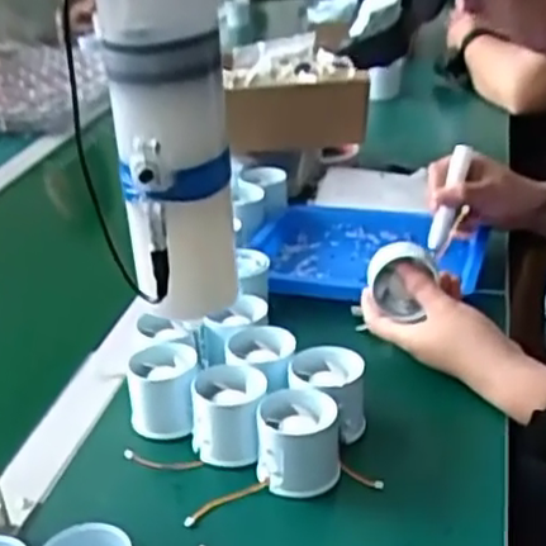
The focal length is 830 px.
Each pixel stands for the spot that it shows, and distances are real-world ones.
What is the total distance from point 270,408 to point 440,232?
331mm

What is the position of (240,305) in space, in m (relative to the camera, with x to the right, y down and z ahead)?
(-0.027, 0.027, 0.687)

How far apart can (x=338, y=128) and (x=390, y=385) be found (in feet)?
1.815

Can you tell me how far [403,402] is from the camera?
631 millimetres

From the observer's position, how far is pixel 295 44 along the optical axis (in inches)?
42.41

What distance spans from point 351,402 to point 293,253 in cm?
34.0

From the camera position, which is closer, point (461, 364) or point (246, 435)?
point (246, 435)

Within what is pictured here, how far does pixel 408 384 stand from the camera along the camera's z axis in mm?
647

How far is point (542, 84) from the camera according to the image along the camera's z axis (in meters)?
1.262

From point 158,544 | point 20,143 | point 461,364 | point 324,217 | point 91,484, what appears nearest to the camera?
point 158,544

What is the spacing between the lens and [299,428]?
55.2cm

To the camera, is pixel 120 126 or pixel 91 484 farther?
pixel 91 484

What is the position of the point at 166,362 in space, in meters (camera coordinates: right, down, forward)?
(-0.080, 0.068, 0.622)

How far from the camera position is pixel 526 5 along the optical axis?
0.606 meters

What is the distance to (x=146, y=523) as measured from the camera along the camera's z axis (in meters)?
0.507

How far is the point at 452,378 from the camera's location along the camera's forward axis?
0.642 metres

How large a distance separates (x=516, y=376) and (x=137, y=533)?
0.948 feet

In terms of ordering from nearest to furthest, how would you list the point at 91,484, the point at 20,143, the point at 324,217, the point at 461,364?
the point at 91,484 → the point at 461,364 → the point at 324,217 → the point at 20,143

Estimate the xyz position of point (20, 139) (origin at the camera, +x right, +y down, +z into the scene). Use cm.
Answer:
(-42.5, -22.3, 140.4)

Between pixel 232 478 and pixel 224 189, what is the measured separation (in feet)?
0.757

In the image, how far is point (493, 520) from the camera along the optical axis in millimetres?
515

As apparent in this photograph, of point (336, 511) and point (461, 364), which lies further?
point (461, 364)

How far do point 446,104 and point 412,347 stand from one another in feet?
2.856
